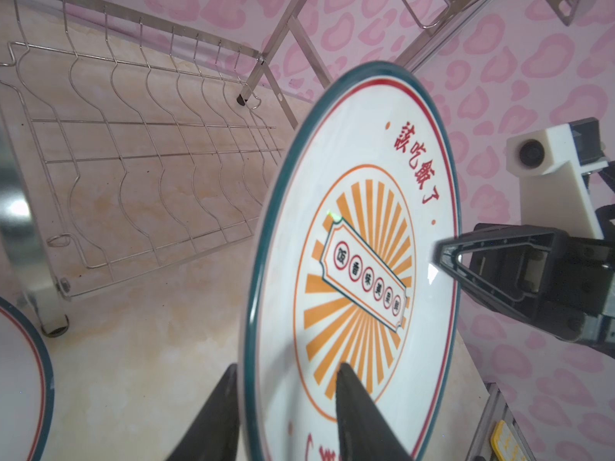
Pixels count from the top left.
The spot at <568, 386> appears at a camera distance of 56.5 centimetres.
The spot at <534, 91> has a depth from the camera of 55.6 centimetres.
The distance from the spot at <418, 92> to the spot at <523, 310> is 16.8 centimetres.
The picture puts the spot at <425, 422> at a depth of 18.3 centimetres.
In camera coordinates, the spot at <556, 222> has a depth of 21.6 centimetres.
Comparing the spot at <418, 92> and the spot at <523, 310>, the smaller distance from the camera belongs to the spot at <418, 92>.
The spot at <42, 285> lies at roughly 11.4 centimetres from the camera.
